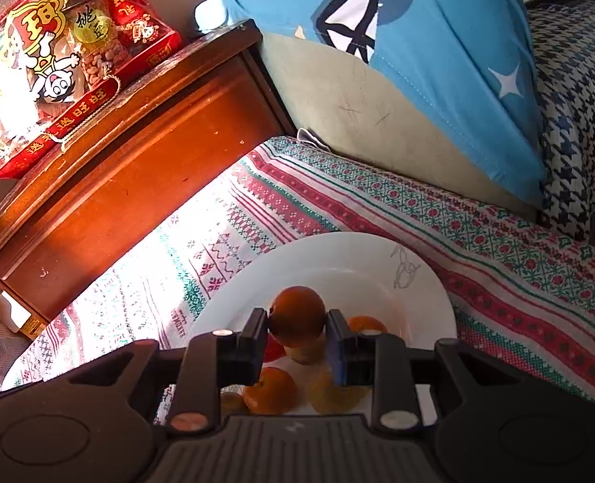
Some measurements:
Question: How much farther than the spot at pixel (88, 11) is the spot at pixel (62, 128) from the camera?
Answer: 8.5 centimeters

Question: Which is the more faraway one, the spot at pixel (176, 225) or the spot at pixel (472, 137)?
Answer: the spot at pixel (176, 225)

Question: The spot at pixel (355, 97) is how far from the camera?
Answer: 29.3 centimeters

